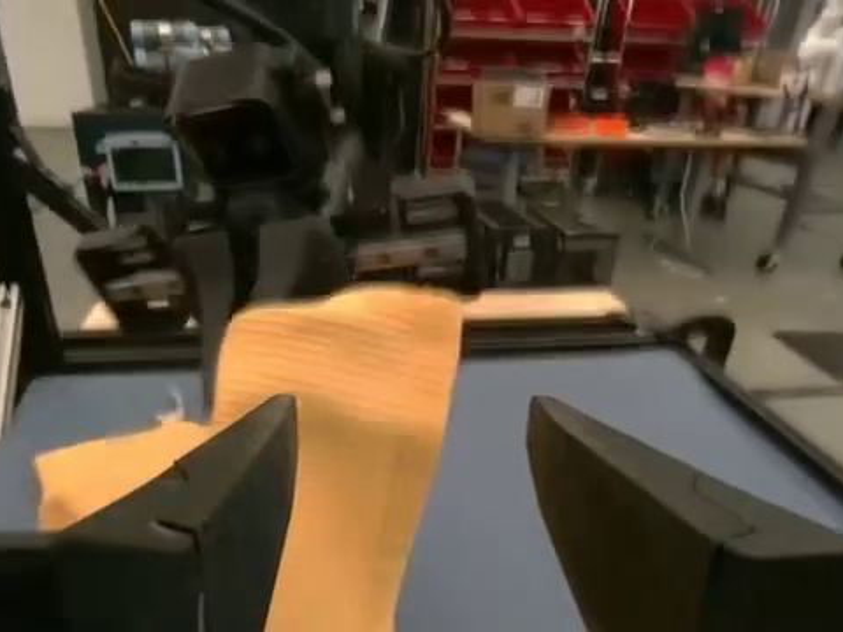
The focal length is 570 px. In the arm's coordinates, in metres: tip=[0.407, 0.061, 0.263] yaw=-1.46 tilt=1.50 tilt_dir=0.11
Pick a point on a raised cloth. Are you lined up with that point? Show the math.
Raised cloth: pixel (359, 380)
Spot straight below the gripper: below the picture
Offset right in the picture ≈ -0.012 m
Offset up in the picture ≈ 0.067 m
Picture right, in the arm's axes = (cos(yaw), sin(yaw)) = (cos(-1.46), sin(-1.46)) = (0.111, -0.994)
Picture up, in the arm's axes = (-sin(yaw), cos(yaw)) = (0.994, 0.111)
Move = offset right × picture right + offset up × picture up = -0.012 × (0.111, -0.994) + 0.067 × (0.994, 0.111) = (0.065, 0.019) m
New position = tip + move = (0.407, 0.061) + (0.065, 0.019) = (0.472, 0.080) m
Length of the move = √(0.065² + 0.019²) = 0.068 m
Lined up (within 0.02 m)? 0.068 ≥ 0.02, so no
